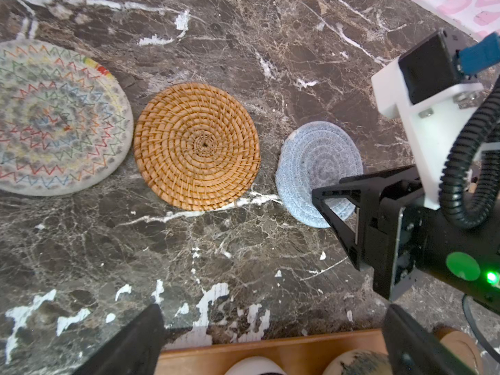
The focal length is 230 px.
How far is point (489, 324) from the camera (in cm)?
33.3
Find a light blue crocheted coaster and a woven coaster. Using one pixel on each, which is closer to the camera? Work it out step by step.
Light blue crocheted coaster: pixel (319, 154), depth ≈ 24.5 cm
Woven coaster: pixel (195, 140), depth ≈ 20.4 cm
Depths: 20.4 < 24.5
Answer: woven coaster
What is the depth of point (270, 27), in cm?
24.7
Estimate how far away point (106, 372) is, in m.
0.063
